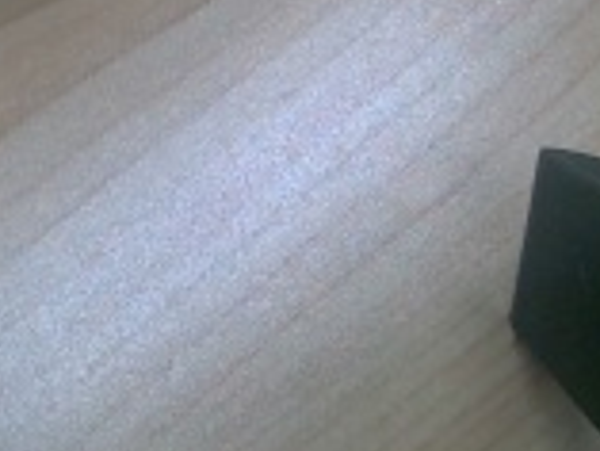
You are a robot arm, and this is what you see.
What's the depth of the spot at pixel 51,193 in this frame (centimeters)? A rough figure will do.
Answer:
Roughly 14 centimeters.
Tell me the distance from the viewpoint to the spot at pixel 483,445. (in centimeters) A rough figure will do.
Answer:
Roughly 13 centimeters.
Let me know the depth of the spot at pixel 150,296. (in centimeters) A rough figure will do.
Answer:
Roughly 13 centimeters.
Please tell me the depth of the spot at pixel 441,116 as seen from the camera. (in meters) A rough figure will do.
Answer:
Roughly 0.15 meters.
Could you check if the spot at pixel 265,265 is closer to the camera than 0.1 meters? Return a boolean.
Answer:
False
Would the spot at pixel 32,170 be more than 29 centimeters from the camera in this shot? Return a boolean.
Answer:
False
